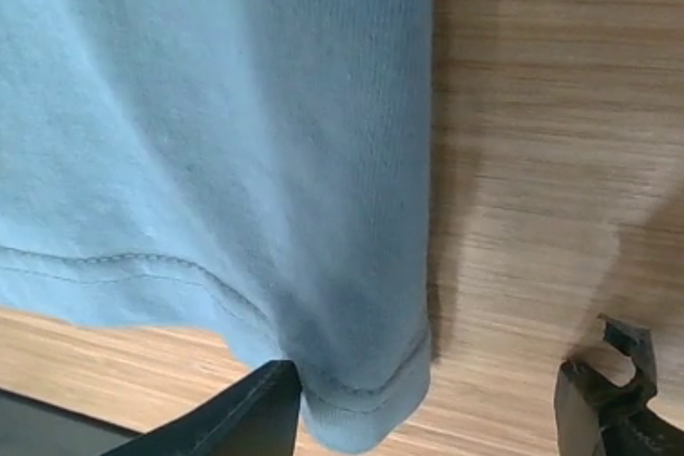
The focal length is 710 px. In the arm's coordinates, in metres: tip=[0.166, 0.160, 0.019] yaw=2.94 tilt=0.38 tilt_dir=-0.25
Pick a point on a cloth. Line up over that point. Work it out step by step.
Cloth: at (142, 71)
Going straight down, the gripper lands at: (429, 362)
Gap right in the image ~ -0.055 m
Gap up in the image ~ 0.057 m
Image right, in the arm's axes = (cos(yaw), sin(yaw)) = (cos(2.94), sin(2.94)) = (-0.980, 0.200)
Image up, in the arm's axes = (-sin(yaw), cos(yaw)) = (-0.200, -0.980)
Move = gap right * image right + gap up * image up = -0.055 * (-0.980, 0.200) + 0.057 * (-0.200, -0.980) = (0.042, -0.067) m
Target = tip + move = (0.166, 0.160) + (0.042, -0.067) = (0.208, 0.093) m
Distance to move = sqrt(0.042**2 + (-0.067)**2) = 0.079 m
Lined up already (within 0.02 m)? 0.079 >= 0.02, so no
